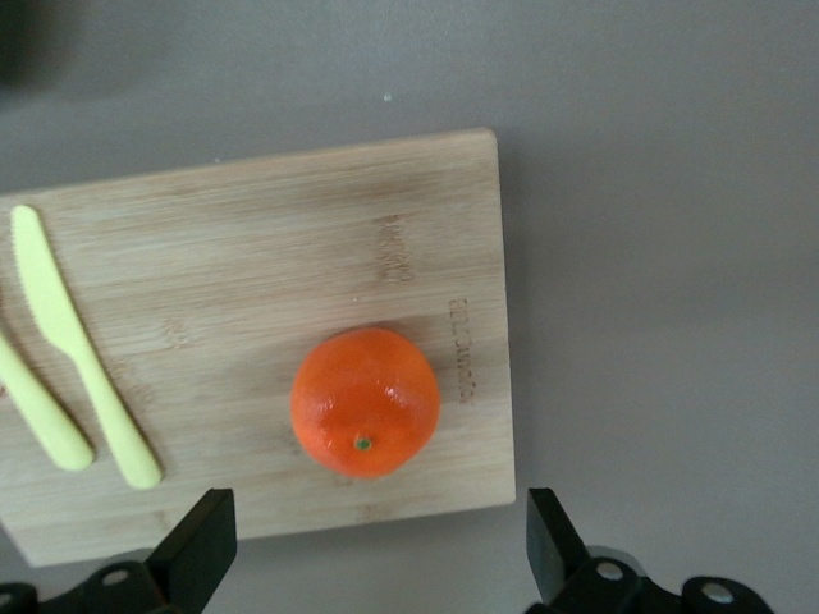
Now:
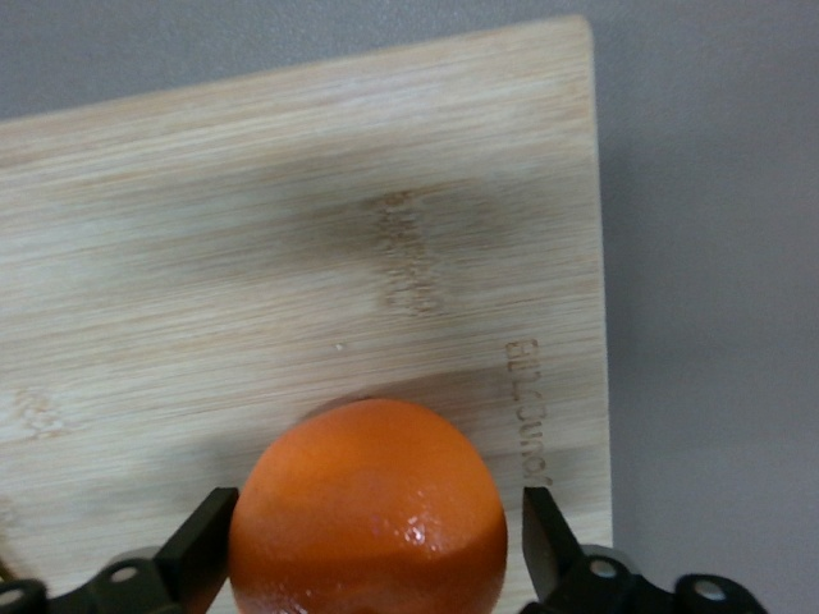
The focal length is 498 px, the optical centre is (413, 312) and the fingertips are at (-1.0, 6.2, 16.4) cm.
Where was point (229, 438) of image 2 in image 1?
[286, 352]
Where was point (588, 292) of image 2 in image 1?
[495, 273]
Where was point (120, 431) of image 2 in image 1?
[222, 346]
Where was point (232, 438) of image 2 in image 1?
[288, 352]
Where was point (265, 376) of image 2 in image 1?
[310, 315]
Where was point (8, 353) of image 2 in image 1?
[163, 297]
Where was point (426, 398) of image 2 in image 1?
[403, 331]
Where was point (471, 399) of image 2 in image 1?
[428, 333]
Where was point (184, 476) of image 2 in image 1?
[257, 375]
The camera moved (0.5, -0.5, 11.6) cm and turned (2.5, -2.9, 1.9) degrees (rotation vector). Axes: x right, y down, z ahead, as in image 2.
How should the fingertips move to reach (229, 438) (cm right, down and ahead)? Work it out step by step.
Same point in image 1: (286, 352)
Lens distortion: small
Without the rotation = (286, 352) rotated by (-2.5, 2.9, -1.9) degrees = (314, 377)
Disparity in x = 314 - 229 = 85 px
Pixels from centre = 314 - 413 = -99 px
Depth = (focal length · move right - pixels from centre · move ahead) / disparity = (498 · 0.5 - (-99) · 11.6) / 85 = (249 - (-1148.4)) / 85 = 1397.4 / 85 = 16.4 cm
Right of the camera = (x - centre x) · depth / focal length = (229 - 413) · 16.4 / 498 = -6.1 cm
Down from the camera = (y - centre y) · depth / focal length = (438 - 312) · 16.4 / 498 = 4.1 cm
Offset = (right, down, depth) - fingertips = (-6.1, 4.1, 16.4) - (-1.0, 6.2, 16.4) = (-5.1, -2.1, 0.0) cm
Is that point where the fingertips would close? no
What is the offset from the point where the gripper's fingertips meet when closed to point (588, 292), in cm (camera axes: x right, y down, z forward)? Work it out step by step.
Same point in image 1: (495, 273)
Lens distortion: small
Without the rotation = (495, 273) rotated by (-2.5, 2.9, -1.9) degrees = (520, 291)
Disparity in x = 520 - 588 = -68 px
Pixels from centre = 520 - 413 = 107 px
Depth = (focal length · move right - pixels from centre · move ahead) / disparity = (498 · 0.5 - 107 · 11.6) / (-68) = (249 - 1241.2) / (-68) = -992.2 / (-68) = 14.6 cm
Right of the camera = (x - centre x) · depth / focal length = (588 - 413) · 14.6 / 498 = 5.1 cm
Down from the camera = (y - centre y) · depth / focal length = (292 - 312) · 14.6 / 498 = -0.6 cm
Offset = (right, down, depth) - fingertips = (5.1, -0.6, 14.6) - (-1.0, 6.2, 16.4) = (6.1, -6.8, -1.8) cm
Is that point where the fingertips would close? no
